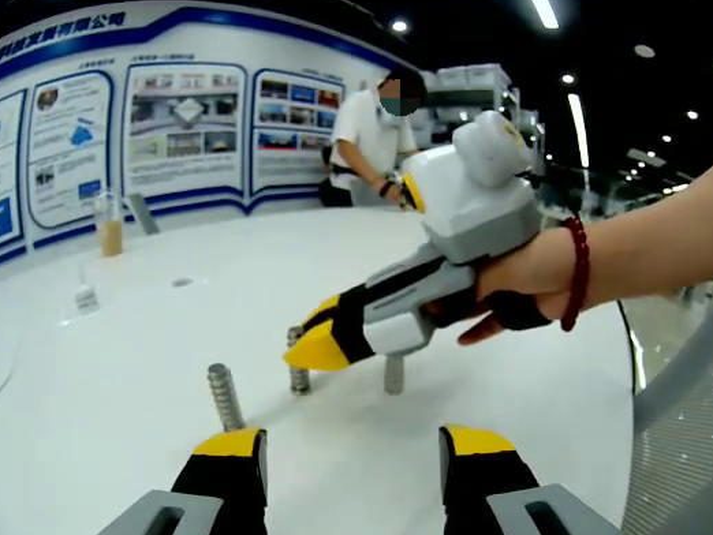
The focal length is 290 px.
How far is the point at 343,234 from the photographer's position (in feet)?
2.70

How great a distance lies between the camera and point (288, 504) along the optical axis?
119 mm

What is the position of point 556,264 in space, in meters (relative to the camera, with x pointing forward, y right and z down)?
(0.132, 0.110, -0.004)

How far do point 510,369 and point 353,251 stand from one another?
0.44 m

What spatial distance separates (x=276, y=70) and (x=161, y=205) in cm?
145.2

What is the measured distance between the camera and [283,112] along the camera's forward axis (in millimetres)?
2177

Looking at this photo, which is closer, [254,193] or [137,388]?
[137,388]

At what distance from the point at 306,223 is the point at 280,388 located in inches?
31.49

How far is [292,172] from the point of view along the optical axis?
2.43 meters

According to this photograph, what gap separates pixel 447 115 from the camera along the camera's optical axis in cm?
340.1

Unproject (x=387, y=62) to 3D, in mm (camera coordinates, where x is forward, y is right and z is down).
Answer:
(2794, 378, -2447)

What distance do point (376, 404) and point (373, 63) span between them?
3.45m

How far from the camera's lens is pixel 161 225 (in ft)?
5.76

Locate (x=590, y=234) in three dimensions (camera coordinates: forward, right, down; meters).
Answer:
(0.127, 0.135, -0.023)

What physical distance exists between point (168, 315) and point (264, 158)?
2.18 m

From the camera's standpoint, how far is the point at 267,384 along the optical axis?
0.22 metres

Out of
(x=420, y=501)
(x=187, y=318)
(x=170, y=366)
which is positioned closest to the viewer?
(x=420, y=501)

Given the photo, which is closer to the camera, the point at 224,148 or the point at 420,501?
the point at 420,501

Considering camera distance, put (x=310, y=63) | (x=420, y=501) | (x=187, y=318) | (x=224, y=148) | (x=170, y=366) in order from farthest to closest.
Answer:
(x=310, y=63) > (x=224, y=148) > (x=187, y=318) > (x=170, y=366) > (x=420, y=501)

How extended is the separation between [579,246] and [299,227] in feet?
2.76

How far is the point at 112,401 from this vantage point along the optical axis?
0.16 meters

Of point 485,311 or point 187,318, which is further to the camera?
point 187,318

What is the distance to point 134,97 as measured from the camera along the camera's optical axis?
1290mm
